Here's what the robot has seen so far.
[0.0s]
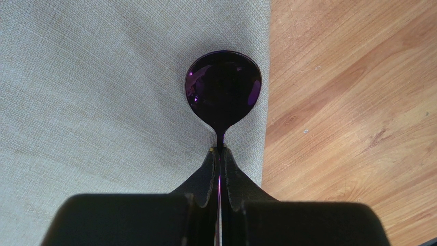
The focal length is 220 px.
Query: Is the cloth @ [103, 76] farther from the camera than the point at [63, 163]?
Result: No.
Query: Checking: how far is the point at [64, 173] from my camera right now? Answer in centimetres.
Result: 14.6 cm.
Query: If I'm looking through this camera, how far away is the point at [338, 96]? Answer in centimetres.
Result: 14.1 cm.
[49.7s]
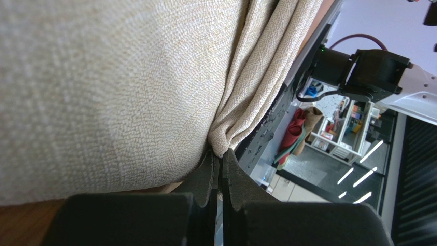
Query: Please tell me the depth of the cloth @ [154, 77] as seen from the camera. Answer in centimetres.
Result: 7.0 cm.
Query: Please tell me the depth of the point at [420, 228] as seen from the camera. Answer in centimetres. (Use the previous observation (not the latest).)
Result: 24.2 cm.
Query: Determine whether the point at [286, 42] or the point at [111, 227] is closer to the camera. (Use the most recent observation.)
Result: The point at [111, 227].
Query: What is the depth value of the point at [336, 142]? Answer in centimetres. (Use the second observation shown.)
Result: 417.0 cm.
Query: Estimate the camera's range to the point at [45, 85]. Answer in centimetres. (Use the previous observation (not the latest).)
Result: 11.4 cm.
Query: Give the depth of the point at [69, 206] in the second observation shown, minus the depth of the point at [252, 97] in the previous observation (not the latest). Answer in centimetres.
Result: -8.9 cm.
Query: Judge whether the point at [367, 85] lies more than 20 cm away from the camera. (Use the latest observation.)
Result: Yes.
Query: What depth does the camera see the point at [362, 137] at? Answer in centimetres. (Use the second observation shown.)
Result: 392.9 cm.
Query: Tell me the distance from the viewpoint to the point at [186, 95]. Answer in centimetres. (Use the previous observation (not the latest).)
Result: 12.0 cm.
